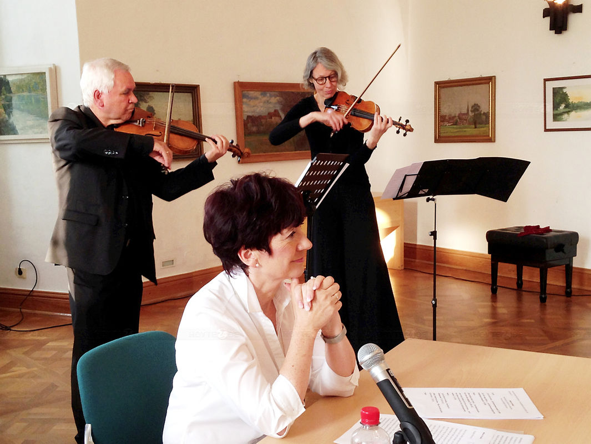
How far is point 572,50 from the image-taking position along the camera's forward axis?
195 inches

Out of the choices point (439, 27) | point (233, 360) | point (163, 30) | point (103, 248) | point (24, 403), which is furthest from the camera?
point (439, 27)

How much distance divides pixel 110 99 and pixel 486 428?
186 centimetres

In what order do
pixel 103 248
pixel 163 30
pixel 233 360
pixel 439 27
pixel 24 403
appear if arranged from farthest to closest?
pixel 439 27, pixel 163 30, pixel 24 403, pixel 103 248, pixel 233 360

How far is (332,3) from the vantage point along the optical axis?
572cm

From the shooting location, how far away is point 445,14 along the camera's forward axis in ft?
18.9

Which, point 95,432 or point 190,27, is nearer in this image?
point 95,432

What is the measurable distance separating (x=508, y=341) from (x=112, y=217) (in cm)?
264

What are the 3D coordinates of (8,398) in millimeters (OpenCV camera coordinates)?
(-1446, 886, 3141)

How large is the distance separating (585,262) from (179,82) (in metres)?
3.55

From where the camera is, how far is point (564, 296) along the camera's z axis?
495 cm

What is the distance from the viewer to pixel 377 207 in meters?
5.84

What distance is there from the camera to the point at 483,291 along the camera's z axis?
5.19m

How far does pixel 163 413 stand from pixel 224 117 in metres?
3.83

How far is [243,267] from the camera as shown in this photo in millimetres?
1517

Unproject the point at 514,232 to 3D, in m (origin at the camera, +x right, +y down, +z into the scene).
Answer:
(1.76, 0.08, 5.02)

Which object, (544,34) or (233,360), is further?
(544,34)

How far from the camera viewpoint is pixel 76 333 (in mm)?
2439

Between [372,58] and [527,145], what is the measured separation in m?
1.70

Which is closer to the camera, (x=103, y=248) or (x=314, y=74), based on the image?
(x=103, y=248)

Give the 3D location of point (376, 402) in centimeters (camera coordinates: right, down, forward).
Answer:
(18, 40, 138)

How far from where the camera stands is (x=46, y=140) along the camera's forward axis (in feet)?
14.6

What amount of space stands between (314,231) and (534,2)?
335 centimetres
